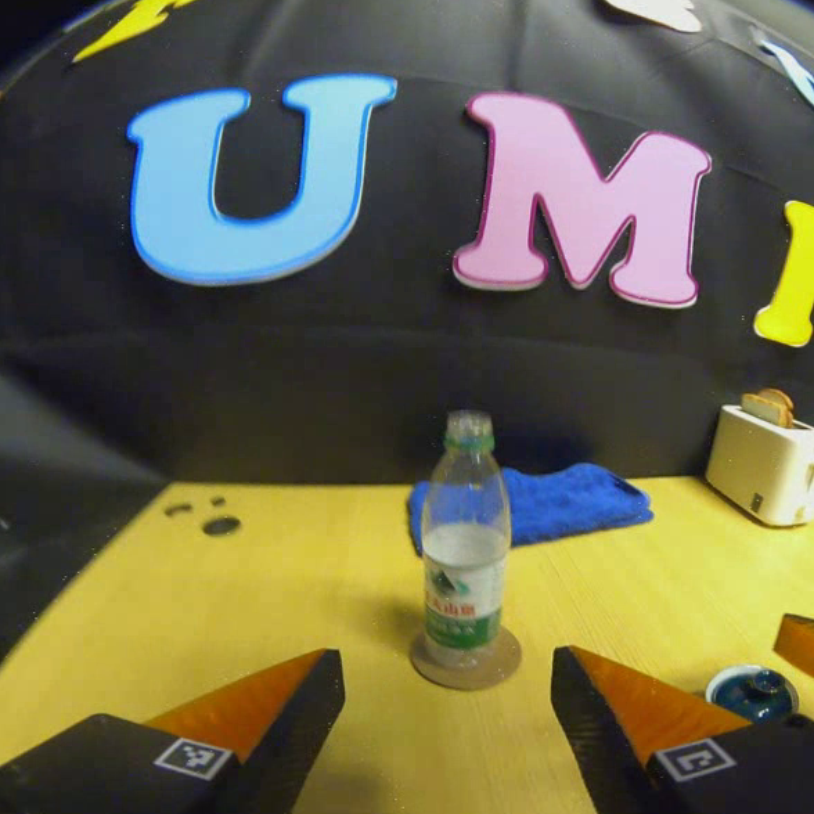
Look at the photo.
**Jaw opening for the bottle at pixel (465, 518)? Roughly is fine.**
about 0.06 metres

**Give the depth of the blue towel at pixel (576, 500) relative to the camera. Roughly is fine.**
about 0.64 metres

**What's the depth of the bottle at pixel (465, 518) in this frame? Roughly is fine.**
about 0.28 metres

